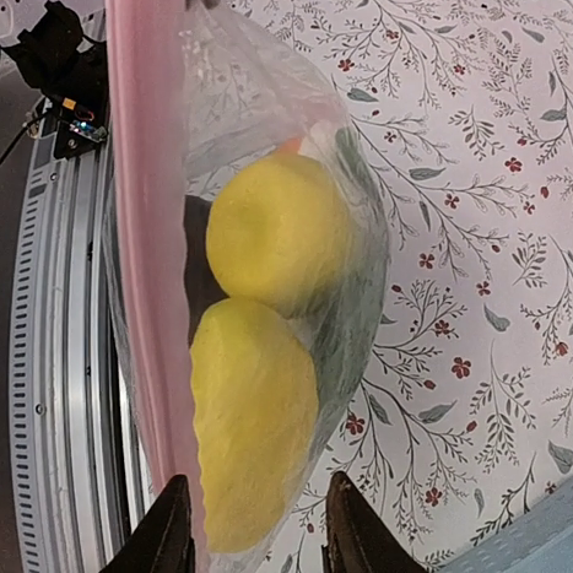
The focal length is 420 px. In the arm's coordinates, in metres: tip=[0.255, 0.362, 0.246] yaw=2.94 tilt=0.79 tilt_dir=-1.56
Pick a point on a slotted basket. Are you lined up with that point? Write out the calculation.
Slotted basket: at (540, 547)
Going straight down, the gripper lands at: (290, 462)
Gap right in the picture ≈ 0.145 m
Gap up in the picture ≈ -0.083 m
Picture right, in the arm's axes = (cos(yaw), sin(yaw)) = (cos(2.94), sin(2.94)) = (-0.980, 0.200)
Picture up, in the arm's axes = (-sin(yaw), cos(yaw)) = (-0.200, -0.980)
Move = gap right · picture right + gap up · picture up = 0.145 · (-0.980, 0.200) + (-0.083) · (-0.200, -0.980) = (-0.125, 0.110) m
Target = tip + move = (0.255, 0.362) + (-0.125, 0.110) = (0.130, 0.472) m
Length of the move = √((-0.125)² + 0.110²) = 0.167 m
Lined up (within 0.02 m)? 0.167 ≥ 0.02, so no
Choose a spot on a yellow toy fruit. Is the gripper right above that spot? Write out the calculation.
Yellow toy fruit: at (254, 373)
Going straight down, the gripper lands at: (290, 462)
Gap right in the picture ≈ -0.009 m
Gap up in the picture ≈ 0.035 m
Picture right, in the arm's axes = (cos(yaw), sin(yaw)) = (cos(2.94), sin(2.94)) = (-0.980, 0.200)
Picture up, in the arm's axes = (-sin(yaw), cos(yaw)) = (-0.200, -0.980)
Move = gap right · picture right + gap up · picture up = -0.009 · (-0.980, 0.200) + 0.035 · (-0.200, -0.980) = (0.002, -0.036) m
Target = tip + move = (0.255, 0.362) + (0.002, -0.036) = (0.257, 0.326) m
Length of the move = √(0.002² + (-0.036)²) = 0.036 m
Lined up (within 0.02 m)? 0.036 ≥ 0.02, so no
